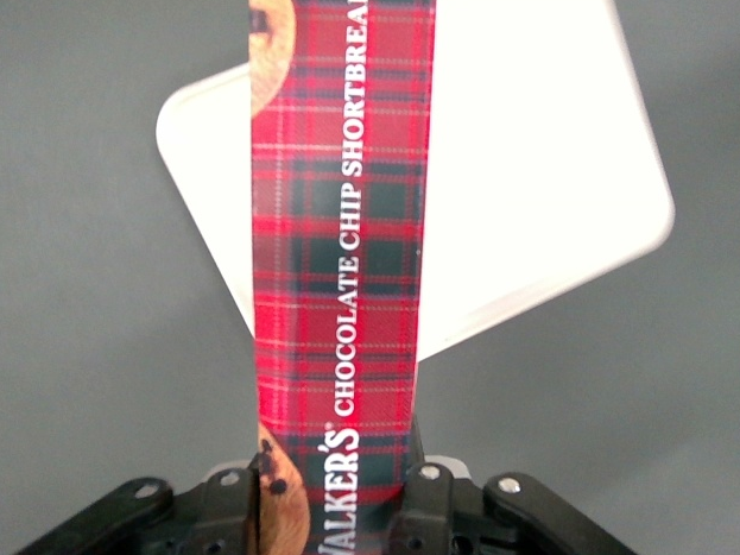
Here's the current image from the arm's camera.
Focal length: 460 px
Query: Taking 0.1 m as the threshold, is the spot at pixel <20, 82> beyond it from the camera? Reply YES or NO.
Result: YES
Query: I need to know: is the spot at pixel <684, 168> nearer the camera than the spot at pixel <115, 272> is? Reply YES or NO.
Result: NO
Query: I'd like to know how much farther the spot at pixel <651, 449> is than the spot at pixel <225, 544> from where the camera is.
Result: 0.359 m
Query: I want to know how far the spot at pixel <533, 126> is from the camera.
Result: 0.397 m
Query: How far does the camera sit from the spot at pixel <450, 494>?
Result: 0.106 m
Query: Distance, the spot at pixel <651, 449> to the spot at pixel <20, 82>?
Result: 0.621 m
